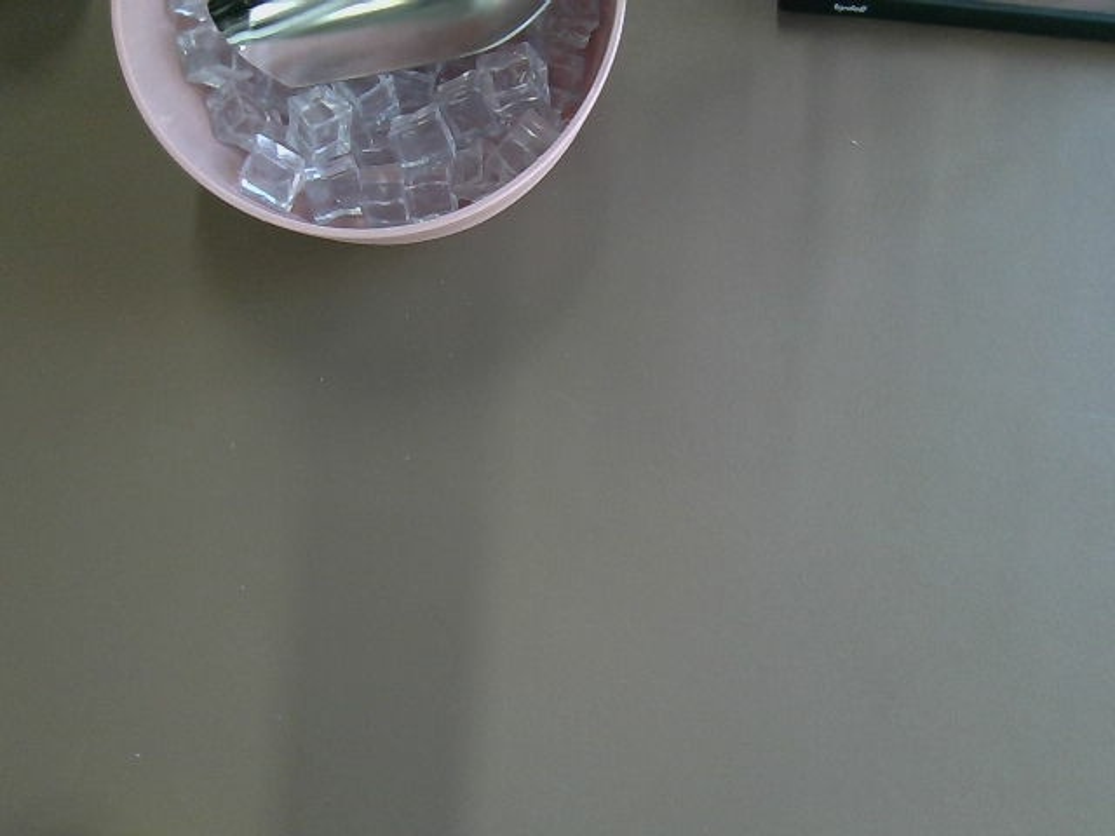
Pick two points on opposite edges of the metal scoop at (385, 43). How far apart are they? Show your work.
Real size ≈ 11.3 cm
Edge pixels: (227, 43), (504, 43)
Apparent size = 504 − 227 = 277 px
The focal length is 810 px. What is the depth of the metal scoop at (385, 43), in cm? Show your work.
Distance = focal length × real size / apparent size = 810 × 11.3 / 277 = 33.0 cm
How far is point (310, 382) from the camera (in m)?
0.395
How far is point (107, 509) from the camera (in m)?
0.392
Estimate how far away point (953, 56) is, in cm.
40.0
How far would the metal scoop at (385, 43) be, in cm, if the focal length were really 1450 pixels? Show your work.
Distance = focal length × real size / apparent size = 1450 × 11.3 / 277 = 59.2 cm
